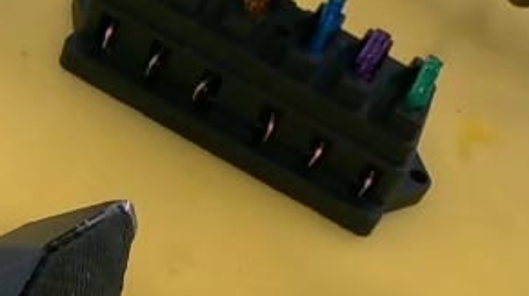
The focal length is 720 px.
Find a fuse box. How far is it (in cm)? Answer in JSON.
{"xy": [246, 80], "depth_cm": 18.0}
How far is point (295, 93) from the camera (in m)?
0.178
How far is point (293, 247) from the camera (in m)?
0.186
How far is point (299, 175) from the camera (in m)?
0.183
